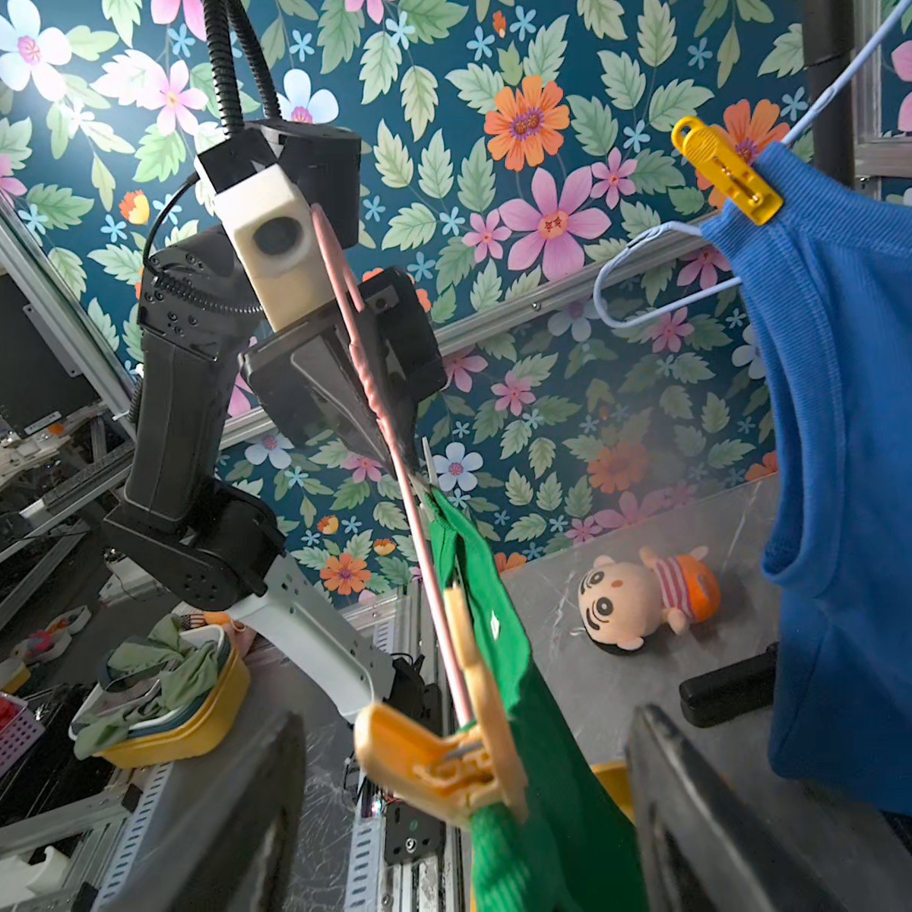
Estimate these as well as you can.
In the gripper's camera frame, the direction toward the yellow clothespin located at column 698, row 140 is up.
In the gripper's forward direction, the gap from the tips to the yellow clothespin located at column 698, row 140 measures 7.6 inches.
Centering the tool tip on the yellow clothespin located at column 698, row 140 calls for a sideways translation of 4.1 inches to the right.
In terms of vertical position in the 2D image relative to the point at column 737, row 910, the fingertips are further up.
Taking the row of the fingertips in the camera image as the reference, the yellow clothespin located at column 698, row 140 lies above it.
